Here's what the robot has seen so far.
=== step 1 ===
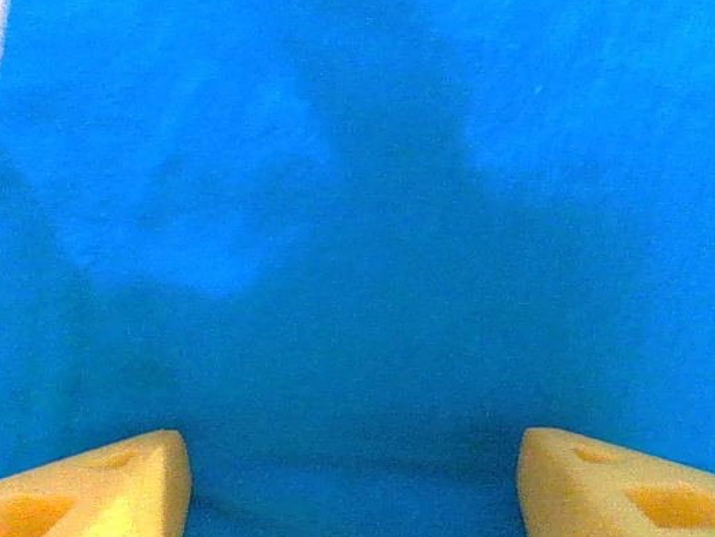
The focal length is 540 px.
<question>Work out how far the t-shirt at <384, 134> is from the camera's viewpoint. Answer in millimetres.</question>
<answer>84 millimetres</answer>
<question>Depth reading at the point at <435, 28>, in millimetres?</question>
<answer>81 millimetres</answer>
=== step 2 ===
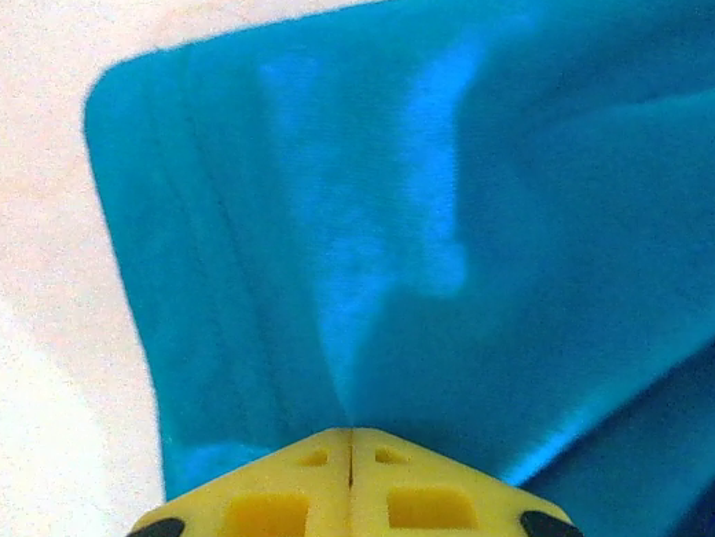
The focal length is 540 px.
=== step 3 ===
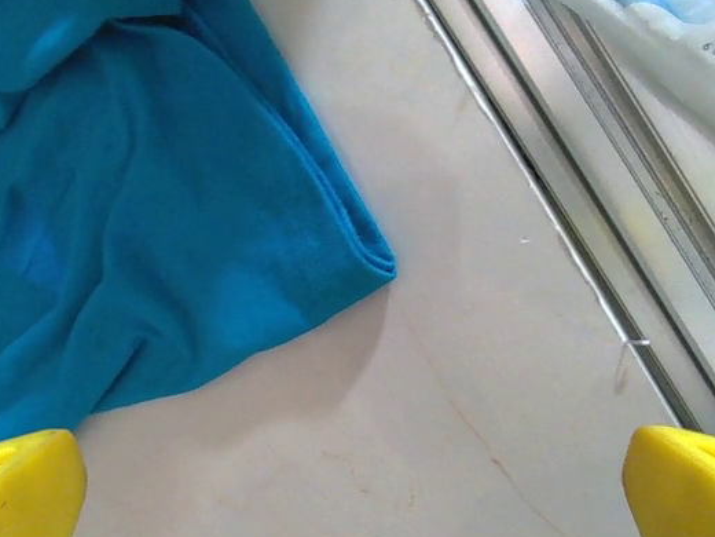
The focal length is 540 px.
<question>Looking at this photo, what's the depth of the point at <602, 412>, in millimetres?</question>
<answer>162 millimetres</answer>
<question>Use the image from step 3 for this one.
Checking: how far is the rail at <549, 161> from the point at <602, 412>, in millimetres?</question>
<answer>76 millimetres</answer>
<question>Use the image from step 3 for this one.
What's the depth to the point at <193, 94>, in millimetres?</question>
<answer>170 millimetres</answer>
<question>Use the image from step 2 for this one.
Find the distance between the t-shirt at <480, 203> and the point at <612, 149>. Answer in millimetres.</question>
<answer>20 millimetres</answer>
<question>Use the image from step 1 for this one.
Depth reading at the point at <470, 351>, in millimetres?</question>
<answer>91 millimetres</answer>
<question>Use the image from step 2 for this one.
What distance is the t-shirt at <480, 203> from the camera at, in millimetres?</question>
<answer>85 millimetres</answer>
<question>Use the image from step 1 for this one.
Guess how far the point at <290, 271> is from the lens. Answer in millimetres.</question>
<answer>88 millimetres</answer>
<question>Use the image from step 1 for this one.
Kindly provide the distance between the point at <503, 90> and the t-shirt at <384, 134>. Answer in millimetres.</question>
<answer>20 millimetres</answer>
